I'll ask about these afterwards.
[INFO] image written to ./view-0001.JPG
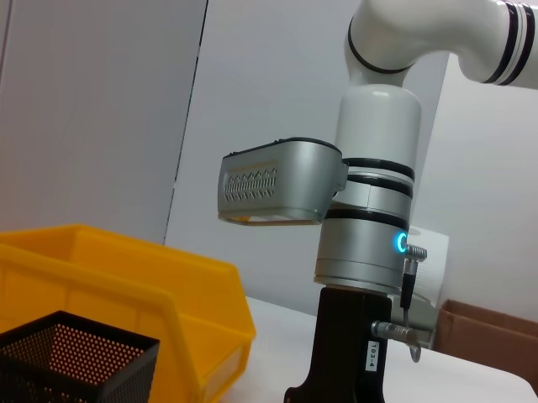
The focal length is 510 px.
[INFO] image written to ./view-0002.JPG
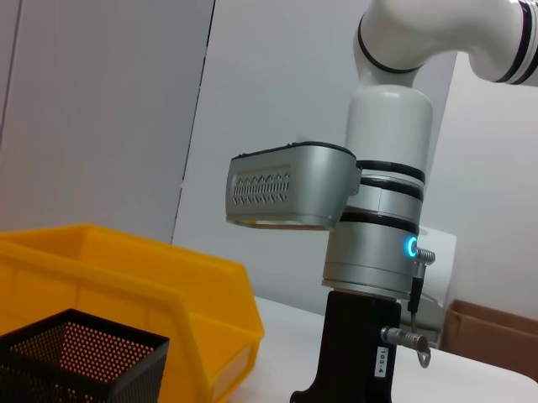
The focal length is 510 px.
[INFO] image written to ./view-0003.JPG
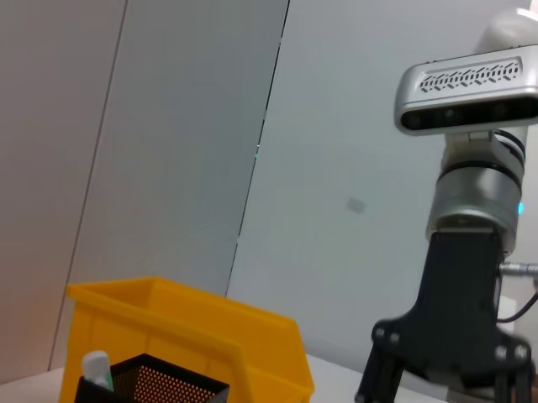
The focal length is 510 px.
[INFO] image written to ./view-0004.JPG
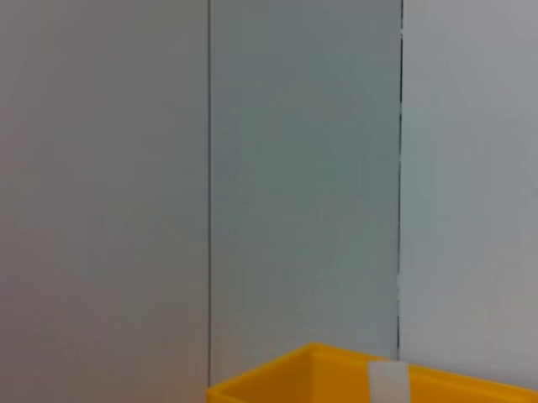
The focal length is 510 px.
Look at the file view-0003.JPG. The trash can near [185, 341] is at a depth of 430 mm.
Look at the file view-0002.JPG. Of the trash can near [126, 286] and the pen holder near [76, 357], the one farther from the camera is the trash can.
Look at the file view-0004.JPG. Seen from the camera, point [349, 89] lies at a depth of 642 mm.
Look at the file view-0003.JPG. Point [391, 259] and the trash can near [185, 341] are 502 mm apart.
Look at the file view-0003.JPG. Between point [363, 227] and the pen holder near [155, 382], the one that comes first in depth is the pen holder near [155, 382].
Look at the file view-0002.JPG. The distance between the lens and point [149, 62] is 713 mm.
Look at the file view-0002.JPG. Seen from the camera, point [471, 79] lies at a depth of 2591 mm.
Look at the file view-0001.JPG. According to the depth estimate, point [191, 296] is 506 mm from the camera.
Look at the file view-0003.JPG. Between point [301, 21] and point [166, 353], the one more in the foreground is point [166, 353].
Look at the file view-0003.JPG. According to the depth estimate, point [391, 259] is 849 mm from the camera.
